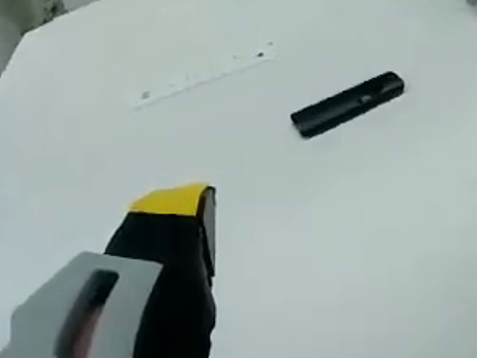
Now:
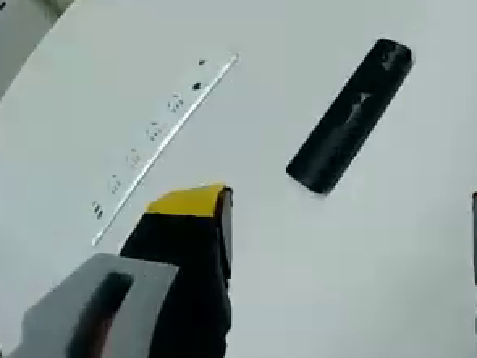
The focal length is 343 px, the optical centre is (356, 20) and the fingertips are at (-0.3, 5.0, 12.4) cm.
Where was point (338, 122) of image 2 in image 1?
[338, 103]
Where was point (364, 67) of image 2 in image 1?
[372, 82]
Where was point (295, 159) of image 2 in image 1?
[300, 111]
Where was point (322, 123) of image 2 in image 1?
[328, 100]
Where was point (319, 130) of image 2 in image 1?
[324, 103]
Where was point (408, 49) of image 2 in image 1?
[403, 85]
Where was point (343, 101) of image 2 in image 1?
[351, 93]
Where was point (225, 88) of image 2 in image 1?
[273, 64]
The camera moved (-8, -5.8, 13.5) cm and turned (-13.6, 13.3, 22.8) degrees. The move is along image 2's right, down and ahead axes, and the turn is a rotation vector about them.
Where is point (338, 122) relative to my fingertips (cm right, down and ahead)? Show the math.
Same point in image 1: (338, 103)
Lens distortion: small
Corrected for the turn = (338, 103) rotated by (13.6, -13.3, -22.8) degrees = (277, 39)
Parallax in y = 39 − 122 = -83 px
Pixels from centre = 39 − 20 = 19 px
Depth = (focal length × move down − pixels from centre × move ahead) ÷ parallax = (343 × (-5.8) − 19 × 13.5) ÷ (-83) = (-1989.4 − 256.5) ÷ (-83) = -2245.9 ÷ (-83) = 27.1 cm
Right of the camera ≈ -1.5 cm
Down from the camera ≈ 8.3 cm
Offset = (right, down, depth) − fingertips = (-1.5, 8.3, 27.1) − (-0.3, 5.0, 12.4) = (-1.2, 3.3, 14.7) cm
Between the fingers? no
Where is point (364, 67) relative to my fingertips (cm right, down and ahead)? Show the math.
Same point in image 1: (372, 82)
Lens distortion: small
Corrected for the turn = (372, 82) rotated by (13.6, -13.3, -22.8) degrees = (301, 7)
Parallax in x = 301 − 364 = -63 px
Pixels from centre = 301 − 356 = -55 px
Depth = (focal length × move right − pixels from centre × move ahead) ÷ parallax = (343 × (-8) − (-55) × 13.5) ÷ (-63) = (-2744 − (-742.5)) ÷ (-63) = -2001.5 ÷ (-63) = 31.8 cm
Right of the camera = (x − centre x) × depth ÷ focal length = (364 − 356) × 31.8 ÷ 343 = 0.7 cm
Down from the camera = (y − centre y) × depth ÷ focal length = (67 − 20) × 31.8 ÷ 343 = 4.4 cm
Offset = (right, down, depth) − fingertips = (0.7, 4.4, 31.8) − (-0.3, 5.0, 12.4) = (1.0, -0.6, 19.4) cm
Between the fingers? no
